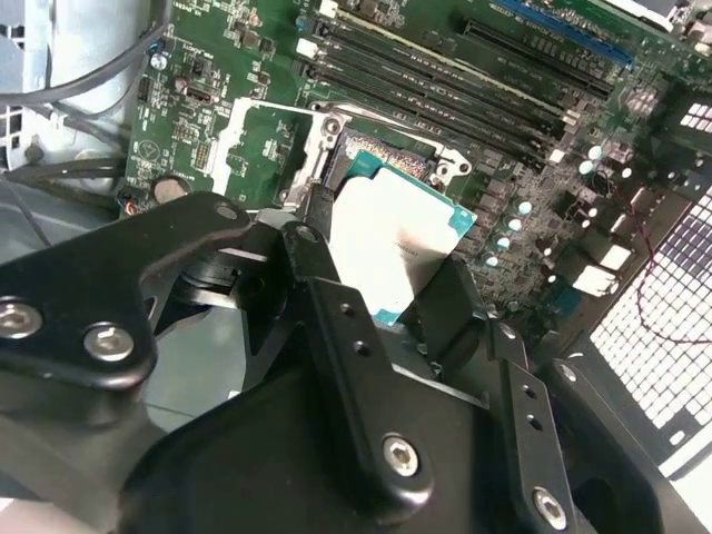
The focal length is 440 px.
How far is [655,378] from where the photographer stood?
232 mm

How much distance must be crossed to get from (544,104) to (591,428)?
19.8 centimetres

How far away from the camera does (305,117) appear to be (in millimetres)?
254

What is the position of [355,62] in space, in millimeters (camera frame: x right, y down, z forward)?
(1, -110, 238)

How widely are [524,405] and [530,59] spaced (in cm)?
21.2

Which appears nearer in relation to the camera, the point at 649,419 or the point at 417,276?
the point at 417,276

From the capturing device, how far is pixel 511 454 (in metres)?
0.07

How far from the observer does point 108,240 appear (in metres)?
0.08

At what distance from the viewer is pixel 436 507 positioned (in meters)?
0.07

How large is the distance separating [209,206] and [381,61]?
173 mm

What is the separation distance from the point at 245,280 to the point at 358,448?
58mm

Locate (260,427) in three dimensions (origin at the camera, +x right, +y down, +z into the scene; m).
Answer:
(-0.014, 0.024, 0.064)

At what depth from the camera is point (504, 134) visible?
0.844 ft

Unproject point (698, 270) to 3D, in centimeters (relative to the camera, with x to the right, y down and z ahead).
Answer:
(18.0, 0.3, 22.8)

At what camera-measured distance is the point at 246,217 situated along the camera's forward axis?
0.11m

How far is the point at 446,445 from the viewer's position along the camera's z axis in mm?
78

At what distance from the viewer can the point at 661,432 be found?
22.0 cm

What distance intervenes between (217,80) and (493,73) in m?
0.15

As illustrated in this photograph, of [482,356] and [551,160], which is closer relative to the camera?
[482,356]

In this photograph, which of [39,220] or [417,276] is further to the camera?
[39,220]

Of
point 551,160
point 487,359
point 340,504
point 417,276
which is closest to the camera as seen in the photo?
point 340,504

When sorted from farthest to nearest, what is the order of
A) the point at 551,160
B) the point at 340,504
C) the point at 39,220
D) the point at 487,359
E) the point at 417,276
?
the point at 39,220
the point at 551,160
the point at 417,276
the point at 487,359
the point at 340,504
